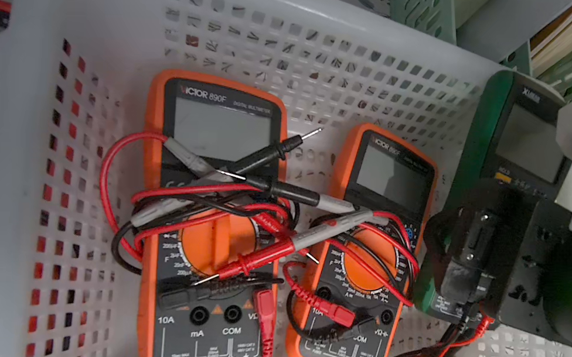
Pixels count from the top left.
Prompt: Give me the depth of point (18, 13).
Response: 7.7 inches

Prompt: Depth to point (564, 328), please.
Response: 6.7 inches

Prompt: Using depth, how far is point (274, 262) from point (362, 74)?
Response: 5.0 inches

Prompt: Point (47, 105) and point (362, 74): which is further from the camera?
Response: Point (362, 74)

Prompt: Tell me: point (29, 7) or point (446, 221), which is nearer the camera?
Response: Point (29, 7)

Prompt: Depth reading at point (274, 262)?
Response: 10.3 inches

